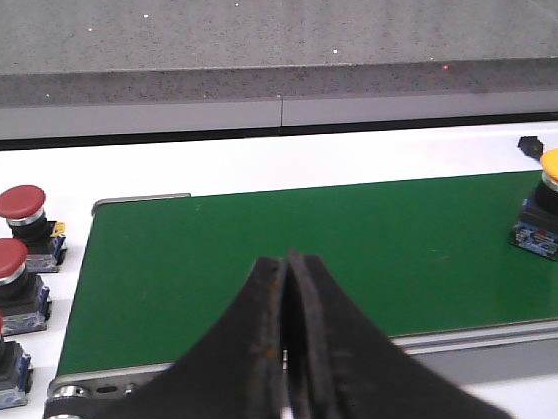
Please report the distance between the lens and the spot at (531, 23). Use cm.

It's about 62.1 centimetres away.

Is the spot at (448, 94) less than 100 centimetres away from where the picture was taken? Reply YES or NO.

YES

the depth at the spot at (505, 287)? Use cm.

Maybe 34.4 centimetres.

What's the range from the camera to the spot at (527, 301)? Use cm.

Maybe 33.6 centimetres.

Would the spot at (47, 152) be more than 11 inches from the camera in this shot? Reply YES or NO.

YES

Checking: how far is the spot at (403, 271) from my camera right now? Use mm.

Its depth is about 354 millimetres.

